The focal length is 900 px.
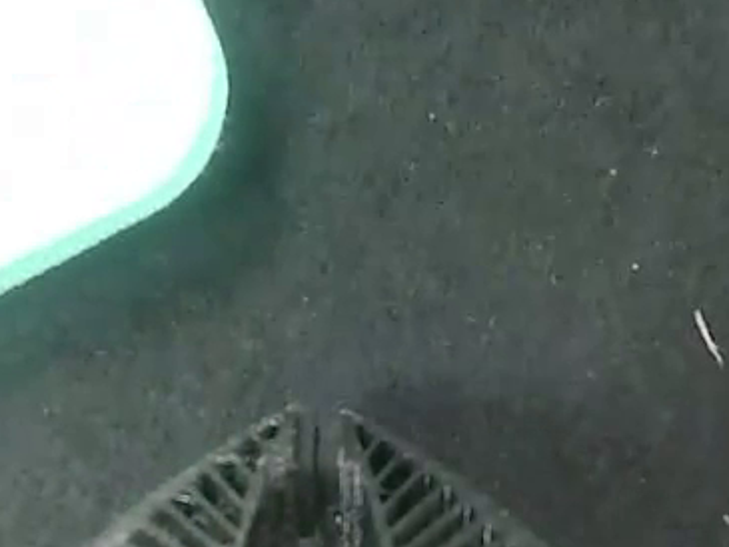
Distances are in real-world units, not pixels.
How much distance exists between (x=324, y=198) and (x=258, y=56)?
0.025 meters

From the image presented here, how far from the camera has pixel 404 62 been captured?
0.485 ft

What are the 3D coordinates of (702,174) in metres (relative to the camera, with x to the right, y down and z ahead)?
(0.055, -0.016, 0.147)

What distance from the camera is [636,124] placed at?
148mm

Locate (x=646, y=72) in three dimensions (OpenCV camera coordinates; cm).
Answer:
(4.6, -3.3, 14.9)

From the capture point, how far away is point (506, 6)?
0.150 m

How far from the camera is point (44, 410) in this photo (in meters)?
0.139

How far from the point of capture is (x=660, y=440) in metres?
0.141

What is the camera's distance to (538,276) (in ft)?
0.472

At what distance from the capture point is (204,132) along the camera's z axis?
0.146 m

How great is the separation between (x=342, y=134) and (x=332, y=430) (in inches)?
1.85

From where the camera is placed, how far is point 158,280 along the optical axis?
14.3 cm

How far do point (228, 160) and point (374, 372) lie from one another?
0.041 metres

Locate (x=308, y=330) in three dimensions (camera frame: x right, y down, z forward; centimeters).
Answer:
(-0.9, 0.9, 14.2)

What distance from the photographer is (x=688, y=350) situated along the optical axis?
0.143 meters

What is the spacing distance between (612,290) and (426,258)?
3.0cm

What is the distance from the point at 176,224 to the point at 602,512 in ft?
0.263
